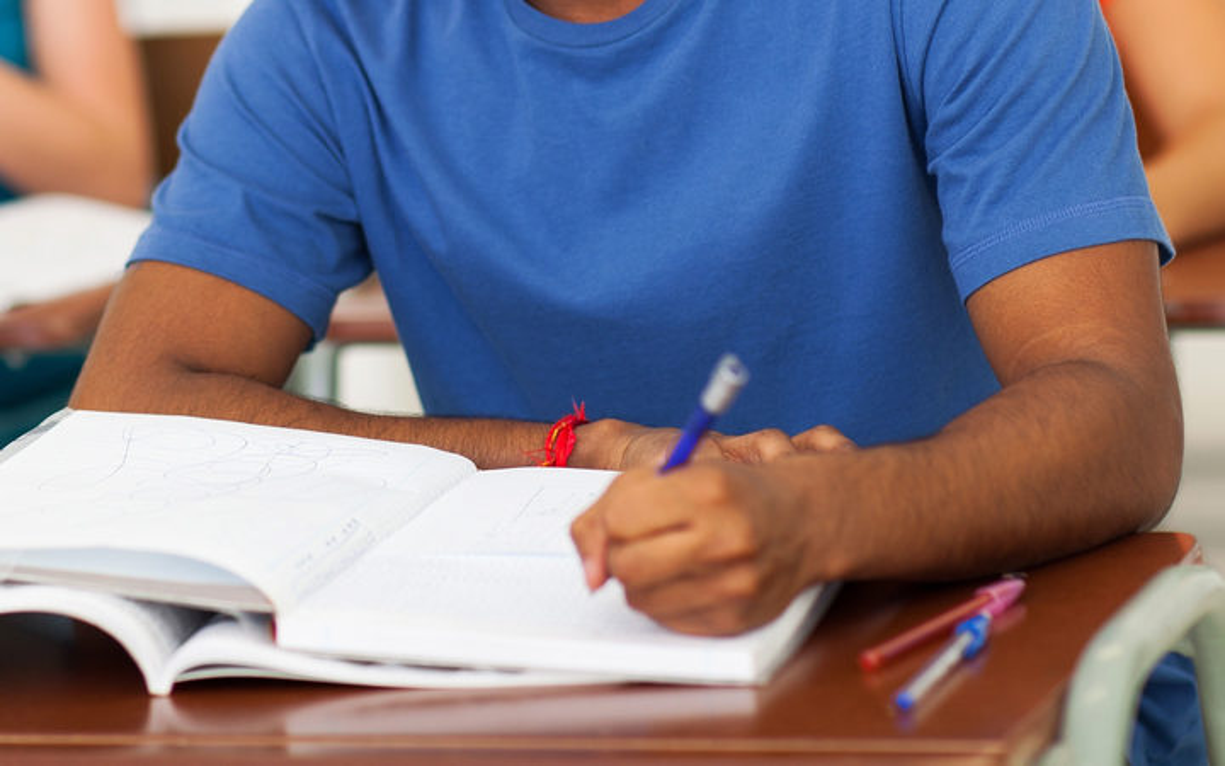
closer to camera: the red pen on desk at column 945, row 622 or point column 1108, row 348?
the red pen on desk at column 945, row 622
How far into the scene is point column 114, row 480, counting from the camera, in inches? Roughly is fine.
roughly 47 inches
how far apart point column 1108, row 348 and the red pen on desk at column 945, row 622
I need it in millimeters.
roughly 310 millimeters
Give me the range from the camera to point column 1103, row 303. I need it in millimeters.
roughly 1362 millimeters
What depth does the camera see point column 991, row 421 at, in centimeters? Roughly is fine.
roughly 122 centimeters
